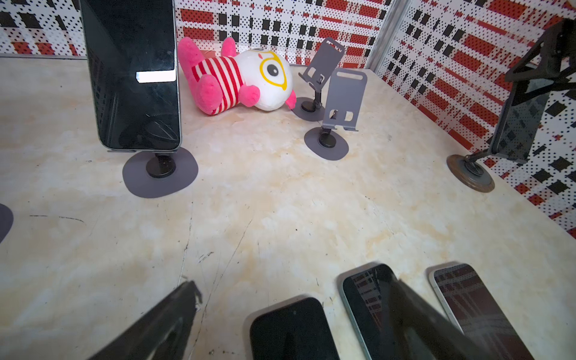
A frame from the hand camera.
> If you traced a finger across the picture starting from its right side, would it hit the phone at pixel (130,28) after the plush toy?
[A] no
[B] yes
B
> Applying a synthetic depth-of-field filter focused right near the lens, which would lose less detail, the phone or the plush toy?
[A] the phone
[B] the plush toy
A
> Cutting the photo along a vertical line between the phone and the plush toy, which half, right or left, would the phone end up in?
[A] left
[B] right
A
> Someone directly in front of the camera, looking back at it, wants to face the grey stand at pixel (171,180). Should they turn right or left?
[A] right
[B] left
A
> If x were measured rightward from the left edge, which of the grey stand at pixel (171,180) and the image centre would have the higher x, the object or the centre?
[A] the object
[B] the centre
B
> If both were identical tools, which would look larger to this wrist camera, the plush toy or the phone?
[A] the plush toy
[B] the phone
B
